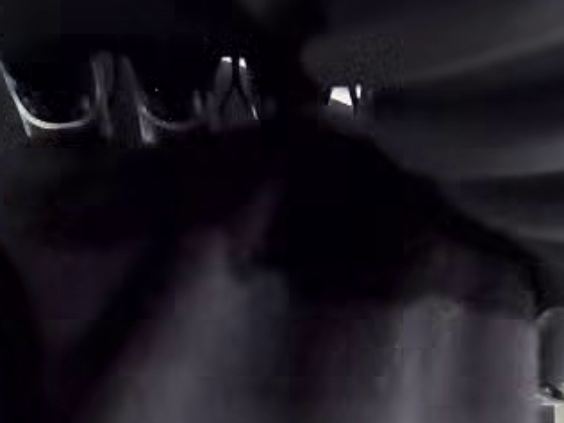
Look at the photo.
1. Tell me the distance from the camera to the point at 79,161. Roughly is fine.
Maybe 4 inches.
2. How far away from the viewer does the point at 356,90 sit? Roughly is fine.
Approximately 3 inches.
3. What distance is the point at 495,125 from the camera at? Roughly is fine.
Looks like 3 inches.
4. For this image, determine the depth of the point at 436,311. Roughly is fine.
The point at 436,311 sits about 3 inches away.
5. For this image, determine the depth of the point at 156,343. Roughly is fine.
Around 3 inches.
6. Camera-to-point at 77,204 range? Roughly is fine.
The point at 77,204 sits about 3 inches away.
